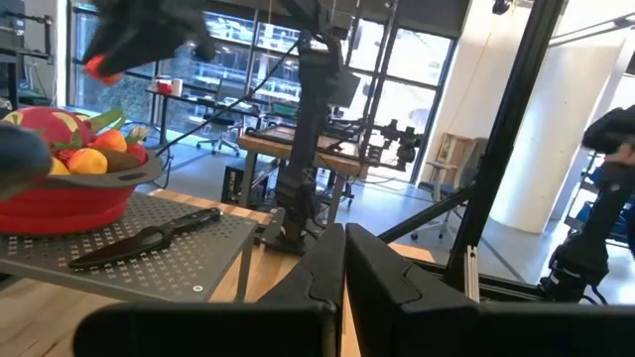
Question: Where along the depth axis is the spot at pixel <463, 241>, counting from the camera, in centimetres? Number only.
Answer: 66.1

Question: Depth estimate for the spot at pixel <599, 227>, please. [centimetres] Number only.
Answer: 63.4

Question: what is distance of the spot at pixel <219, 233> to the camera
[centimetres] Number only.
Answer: 41.8

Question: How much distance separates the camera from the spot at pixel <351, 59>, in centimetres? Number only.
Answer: 438.0

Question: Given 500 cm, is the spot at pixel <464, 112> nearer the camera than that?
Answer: yes

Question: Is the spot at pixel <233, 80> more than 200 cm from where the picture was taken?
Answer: yes

